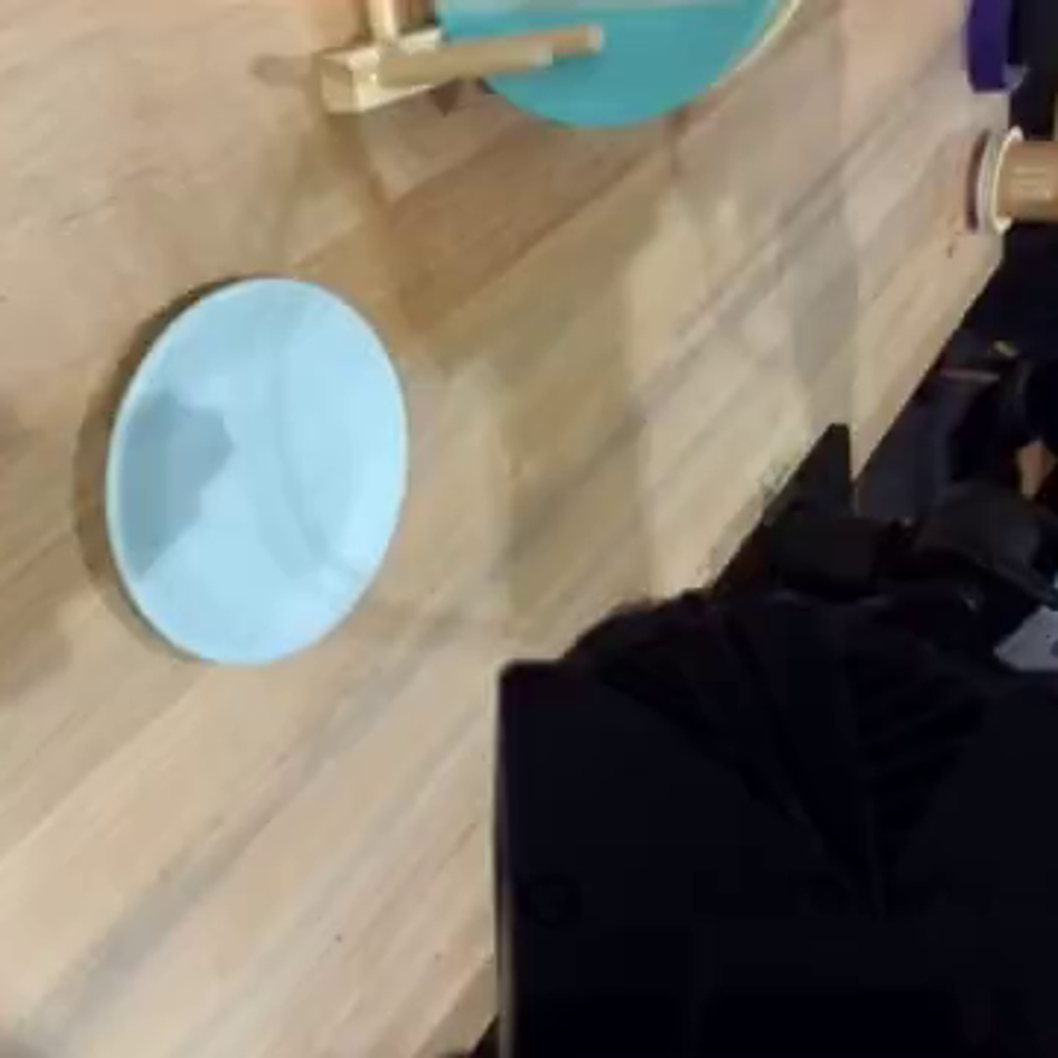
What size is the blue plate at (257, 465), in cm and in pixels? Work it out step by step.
True size ≈ 11.3 cm
Edges: (255, 280), (255, 662)
Apparent size = 662 - 280 = 382 px
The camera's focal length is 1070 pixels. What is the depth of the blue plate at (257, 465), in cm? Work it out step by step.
Distance from the camera = focal length * true size / apparent size = 1070 * 11.3 / 382 = 31.7 cm
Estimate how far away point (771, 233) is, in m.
0.58
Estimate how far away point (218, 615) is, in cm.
31.3
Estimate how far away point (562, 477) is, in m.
0.46
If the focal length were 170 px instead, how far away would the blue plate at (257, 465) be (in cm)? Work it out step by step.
Distance from the camera = focal length * true size / apparent size = 170 * 11.3 / 382 = 5.0 cm
